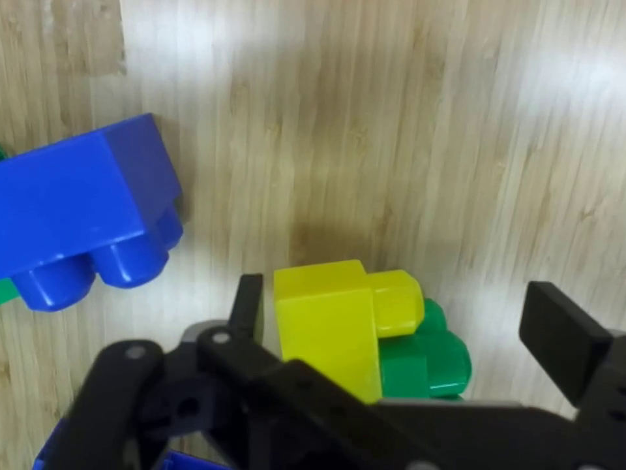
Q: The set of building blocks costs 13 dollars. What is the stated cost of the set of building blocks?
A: 13 dollars
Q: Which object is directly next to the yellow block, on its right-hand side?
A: A green block
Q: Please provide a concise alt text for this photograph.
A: Colourful plastic building blocks lie on a wooden surface near a black gripper.
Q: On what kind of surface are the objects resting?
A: A light wood-grain surface
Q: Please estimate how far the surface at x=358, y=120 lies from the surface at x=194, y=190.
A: 82 millimetres
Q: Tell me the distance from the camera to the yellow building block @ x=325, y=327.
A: 166 millimetres
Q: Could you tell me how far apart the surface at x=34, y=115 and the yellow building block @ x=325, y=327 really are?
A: 157 millimetres
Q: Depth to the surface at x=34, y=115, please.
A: 208 millimetres
